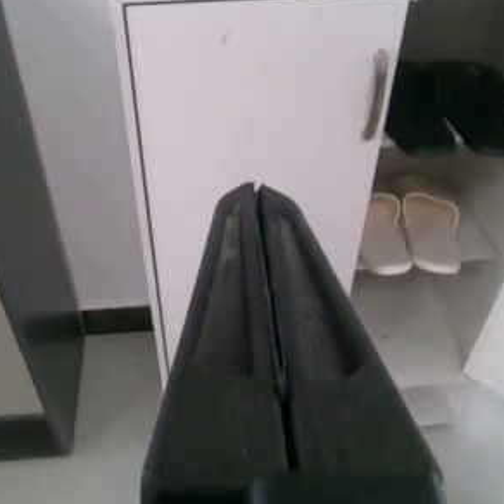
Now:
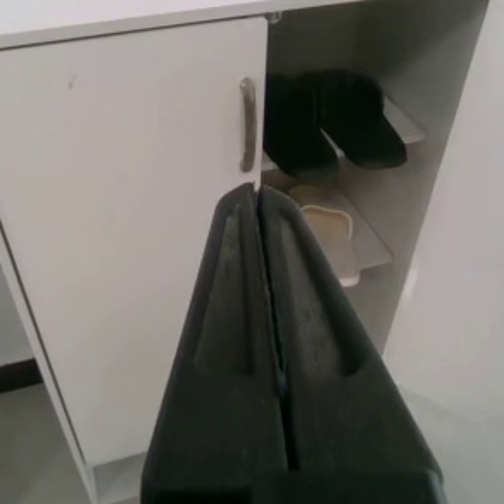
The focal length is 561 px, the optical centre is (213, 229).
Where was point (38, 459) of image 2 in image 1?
[127, 399]
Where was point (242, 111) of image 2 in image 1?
[372, 81]
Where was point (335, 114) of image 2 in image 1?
[458, 102]
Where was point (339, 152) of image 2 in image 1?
[457, 138]
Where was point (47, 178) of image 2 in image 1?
[190, 124]
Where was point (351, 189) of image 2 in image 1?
[462, 179]
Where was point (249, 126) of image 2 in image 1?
[376, 98]
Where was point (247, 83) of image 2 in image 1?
[381, 55]
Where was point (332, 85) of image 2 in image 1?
[458, 74]
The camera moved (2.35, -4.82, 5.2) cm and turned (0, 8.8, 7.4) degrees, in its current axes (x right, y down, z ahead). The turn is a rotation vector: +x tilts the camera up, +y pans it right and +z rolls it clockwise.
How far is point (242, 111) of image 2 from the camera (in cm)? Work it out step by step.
Match in image 1: (372, 81)
Lens distortion: small
With the camera's turn undone = (372, 81) rotated by (0, -8.8, -7.4) degrees = (263, 72)
Shift in y = 72 - 111 = -39 px
Pixels from centre = 72 - 229 = -157 px
Depth = (focal length * move down - pixels from centre * move ahead) / shift = (561 * (-4.82) - (-157) * 5.2) / (-39) = (-2704.02 - (-816.4)) / (-39) = -1887.62 / (-39) = 48.4 cm
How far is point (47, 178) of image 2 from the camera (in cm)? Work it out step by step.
Match in image 1: (190, 124)
Lens distortion: small
With the camera's turn undone = (190, 124) rotated by (0, -8.8, -7.4) degrees = (89, 131)
Shift in y = 131 - 178 = -47 px
Pixels from centre = 131 - 229 = -98 px
Depth = (focal length * move down - pixels from centre * move ahead) / shift = (561 * (-4.82) - (-98) * 5.2) / (-47) = (-2704.02 - (-509.6)) / (-47) = -2194.42 / (-47) = 46.7 cm
